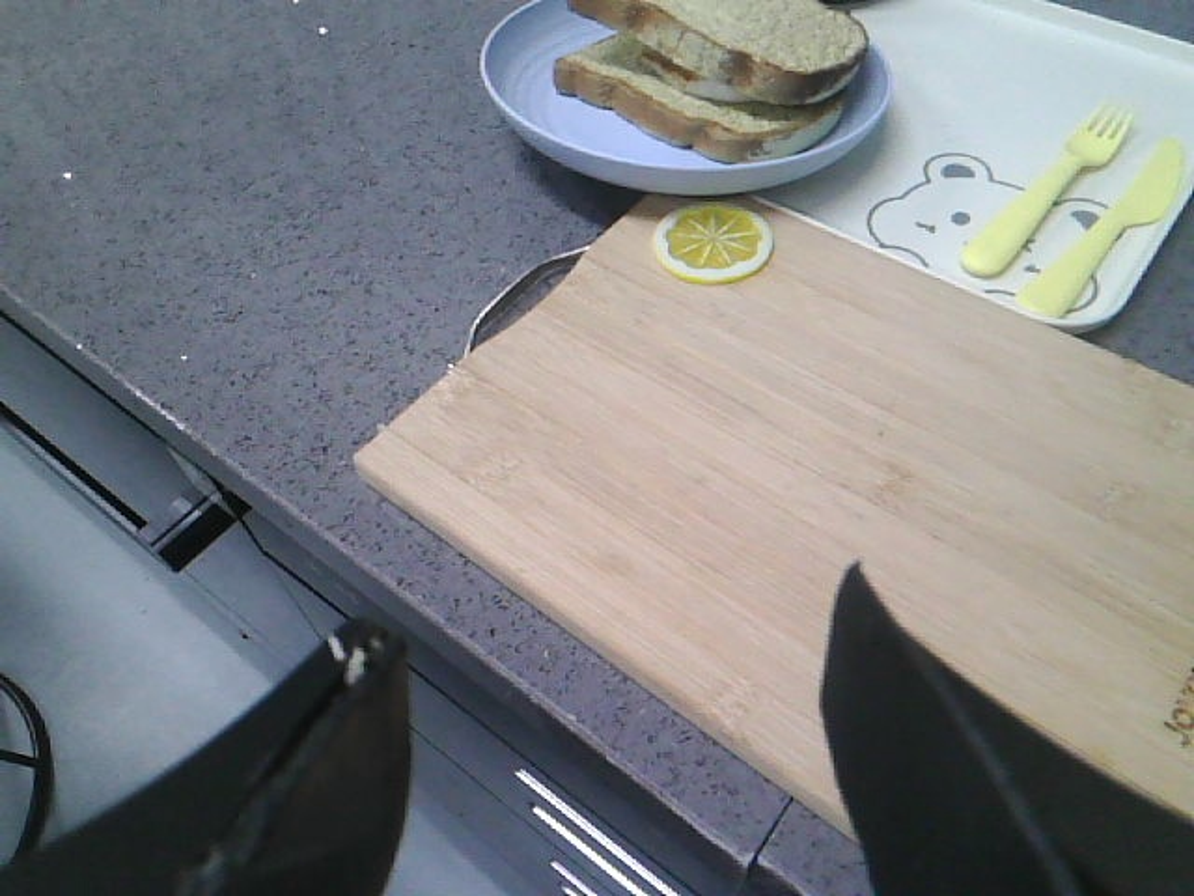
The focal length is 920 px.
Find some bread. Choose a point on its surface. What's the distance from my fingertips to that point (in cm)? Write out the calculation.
Where the fingertips would meet: pixel (614, 678), depth ≈ 11.7 cm
Bread: pixel (607, 73), depth ≈ 50.2 cm
Ahead = object depth − fingertip depth = 50.2 − 11.7 = 38.5 cm
Right of the fingertips ≈ 0.6 cm
Down from the fingertips ≈ -22.4 cm
Distance = √(ahead² + right² + down²) = √(38.5² + 0.6² + (-22.4)²) = 44.5 cm
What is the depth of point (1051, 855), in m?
0.064
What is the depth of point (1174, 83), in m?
0.537
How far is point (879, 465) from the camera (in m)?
0.371
